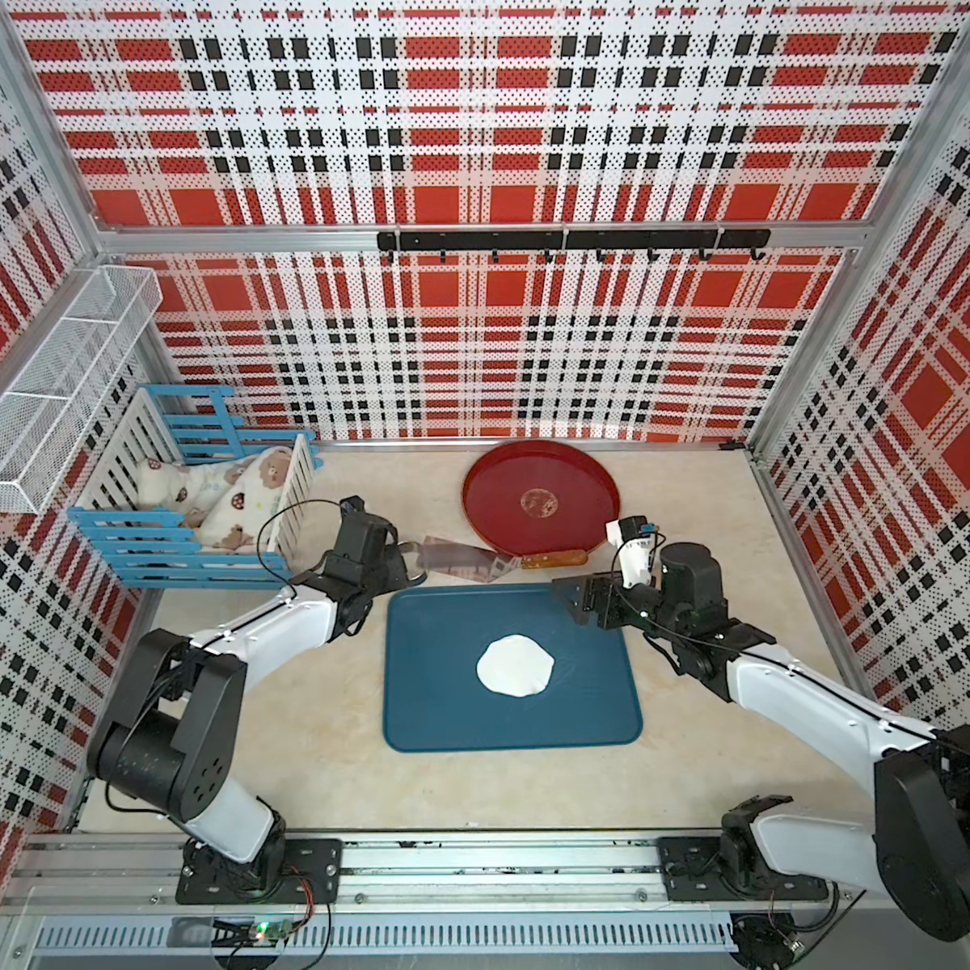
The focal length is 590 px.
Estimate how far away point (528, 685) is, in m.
0.905
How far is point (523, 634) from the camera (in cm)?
95.9
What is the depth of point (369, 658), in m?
0.934
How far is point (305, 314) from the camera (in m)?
1.054
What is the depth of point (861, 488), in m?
0.977
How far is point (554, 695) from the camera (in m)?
0.895
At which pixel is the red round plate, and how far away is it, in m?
(521, 499), 1.144 m
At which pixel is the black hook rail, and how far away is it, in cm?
(702, 241), 90.5 cm
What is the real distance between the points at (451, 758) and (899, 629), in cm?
70.0
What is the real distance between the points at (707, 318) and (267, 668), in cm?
94.3
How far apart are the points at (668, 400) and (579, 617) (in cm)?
63.7
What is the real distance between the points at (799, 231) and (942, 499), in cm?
44.6
